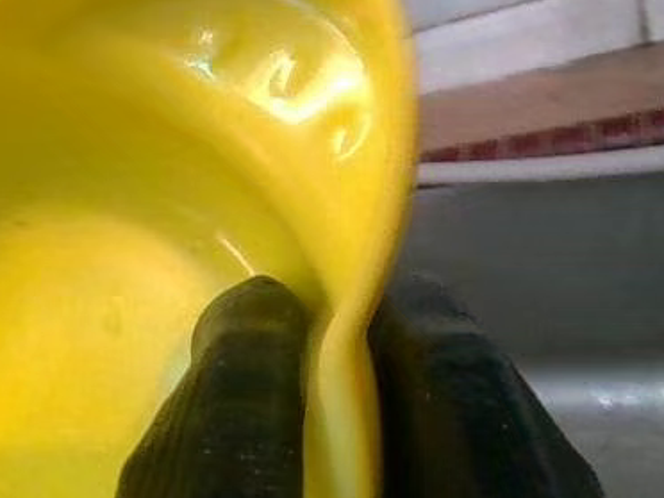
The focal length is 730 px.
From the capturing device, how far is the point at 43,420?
0.402 ft

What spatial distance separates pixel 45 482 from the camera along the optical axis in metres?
0.123

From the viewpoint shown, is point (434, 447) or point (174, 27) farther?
point (174, 27)

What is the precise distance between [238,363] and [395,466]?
1.8cm

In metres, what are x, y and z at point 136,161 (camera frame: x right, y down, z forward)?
(-0.030, -0.013, 0.107)

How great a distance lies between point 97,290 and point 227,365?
0.059 m

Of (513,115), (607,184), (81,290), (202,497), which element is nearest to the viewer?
(202,497)

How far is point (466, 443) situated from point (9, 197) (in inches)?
3.51

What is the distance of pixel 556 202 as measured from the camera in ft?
1.077

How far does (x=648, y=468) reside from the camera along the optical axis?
1.194ft

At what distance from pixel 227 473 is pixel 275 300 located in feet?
0.083

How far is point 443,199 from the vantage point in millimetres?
345

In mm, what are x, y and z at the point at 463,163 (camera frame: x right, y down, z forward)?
(59, -39, 338)

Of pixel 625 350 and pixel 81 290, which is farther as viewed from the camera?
pixel 625 350

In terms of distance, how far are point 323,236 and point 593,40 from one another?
324mm

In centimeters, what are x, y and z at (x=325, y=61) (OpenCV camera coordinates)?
(-0.1, -2.3, 8.9)

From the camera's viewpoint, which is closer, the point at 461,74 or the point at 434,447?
the point at 434,447

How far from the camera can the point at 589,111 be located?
33.4 centimetres

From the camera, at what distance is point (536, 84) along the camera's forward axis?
1.213ft

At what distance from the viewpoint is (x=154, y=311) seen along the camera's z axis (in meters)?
0.116

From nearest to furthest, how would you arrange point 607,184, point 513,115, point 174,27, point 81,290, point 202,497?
1. point 202,497
2. point 174,27
3. point 81,290
4. point 607,184
5. point 513,115

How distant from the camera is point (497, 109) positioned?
0.365m
